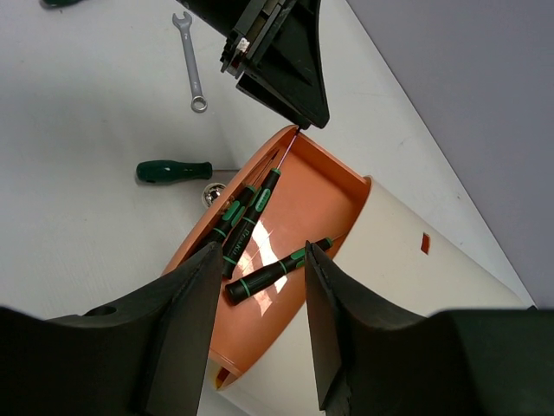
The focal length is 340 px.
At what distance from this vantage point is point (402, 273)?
0.229 m

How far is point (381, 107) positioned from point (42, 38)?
0.541 meters

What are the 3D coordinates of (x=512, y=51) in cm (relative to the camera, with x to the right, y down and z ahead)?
(31.1, -21.4, 44.3)

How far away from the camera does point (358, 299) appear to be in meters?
0.086

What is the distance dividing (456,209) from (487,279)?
1.095 feet

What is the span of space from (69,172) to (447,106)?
22.75 inches

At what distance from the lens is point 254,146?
515 mm

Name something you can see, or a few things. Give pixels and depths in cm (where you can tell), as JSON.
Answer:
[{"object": "silver knob", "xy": [212, 193]}, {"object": "drawer", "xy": [303, 199], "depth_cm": 30.4}]

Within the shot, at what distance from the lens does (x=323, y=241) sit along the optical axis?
0.292 metres

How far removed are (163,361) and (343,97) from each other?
0.576 metres

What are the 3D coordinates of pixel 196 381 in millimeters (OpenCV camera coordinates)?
(-25, 52, 105)

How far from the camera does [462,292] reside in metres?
0.239

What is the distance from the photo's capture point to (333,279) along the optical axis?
10.1cm

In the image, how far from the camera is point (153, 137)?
0.482 metres

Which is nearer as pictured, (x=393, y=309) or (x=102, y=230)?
(x=393, y=309)

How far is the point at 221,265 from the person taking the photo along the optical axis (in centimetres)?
14.8

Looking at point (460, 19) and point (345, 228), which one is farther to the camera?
point (460, 19)

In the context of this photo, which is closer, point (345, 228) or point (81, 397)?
point (81, 397)
